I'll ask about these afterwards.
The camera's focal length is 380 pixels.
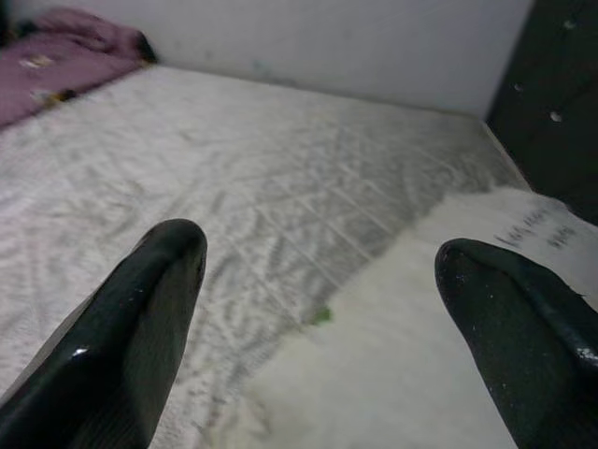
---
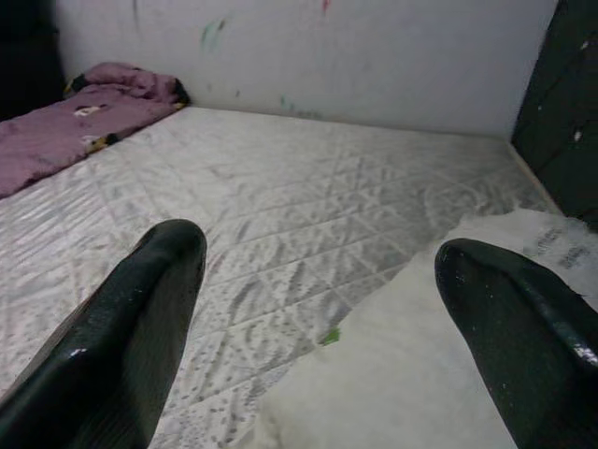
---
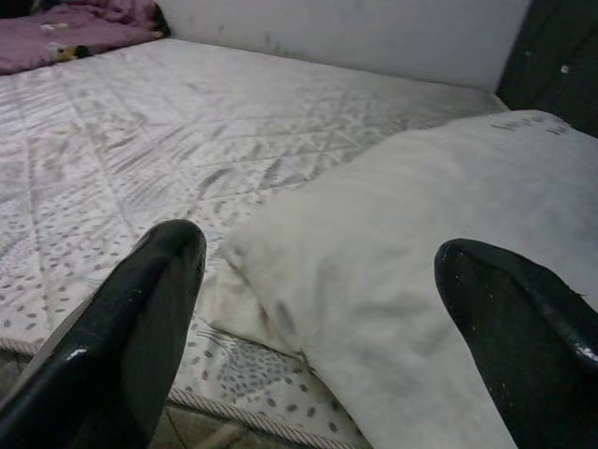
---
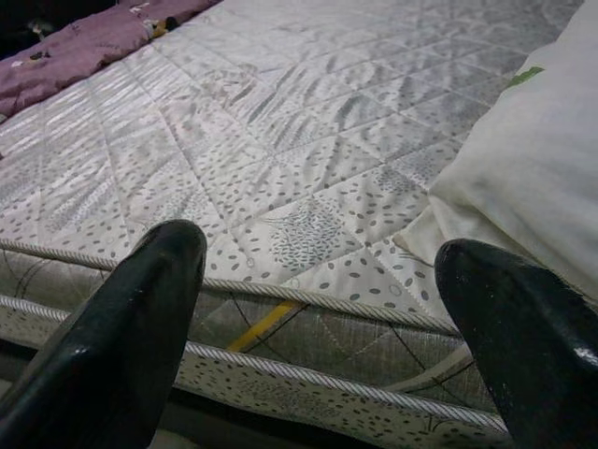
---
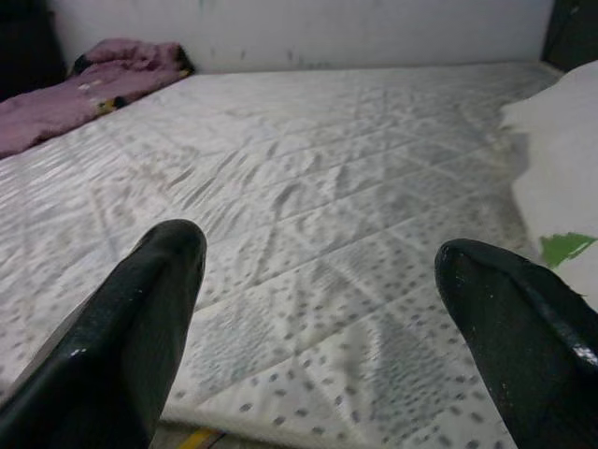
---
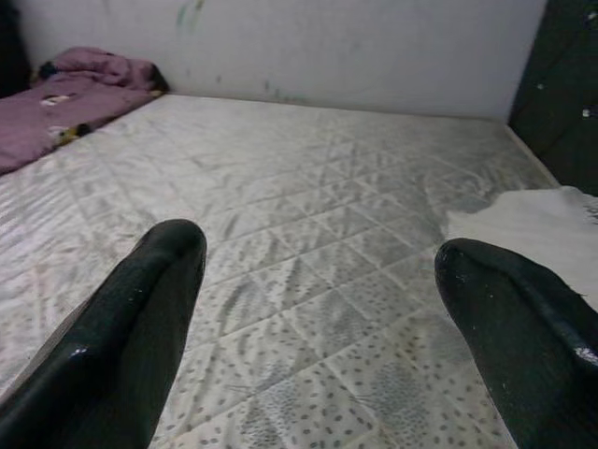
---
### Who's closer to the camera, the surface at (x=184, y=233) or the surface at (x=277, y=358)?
the surface at (x=184, y=233)

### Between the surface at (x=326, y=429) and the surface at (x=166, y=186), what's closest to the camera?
the surface at (x=326, y=429)

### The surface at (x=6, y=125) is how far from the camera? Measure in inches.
41.3 inches

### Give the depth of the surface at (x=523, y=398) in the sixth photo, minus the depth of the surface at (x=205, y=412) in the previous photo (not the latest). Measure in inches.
-8.3 inches

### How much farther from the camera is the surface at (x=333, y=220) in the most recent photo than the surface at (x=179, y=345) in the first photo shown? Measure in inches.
26.1 inches

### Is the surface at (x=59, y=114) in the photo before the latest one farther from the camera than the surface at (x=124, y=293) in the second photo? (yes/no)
yes

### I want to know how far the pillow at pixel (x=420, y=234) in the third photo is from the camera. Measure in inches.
11.3 inches

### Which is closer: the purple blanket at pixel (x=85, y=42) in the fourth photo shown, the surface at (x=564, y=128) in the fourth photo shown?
the surface at (x=564, y=128) in the fourth photo shown

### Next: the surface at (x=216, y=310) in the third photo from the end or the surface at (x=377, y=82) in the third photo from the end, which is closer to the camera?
the surface at (x=216, y=310) in the third photo from the end

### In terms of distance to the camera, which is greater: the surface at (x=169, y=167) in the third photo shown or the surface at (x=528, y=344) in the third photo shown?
the surface at (x=169, y=167) in the third photo shown

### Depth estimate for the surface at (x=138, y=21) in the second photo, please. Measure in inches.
56.7 inches

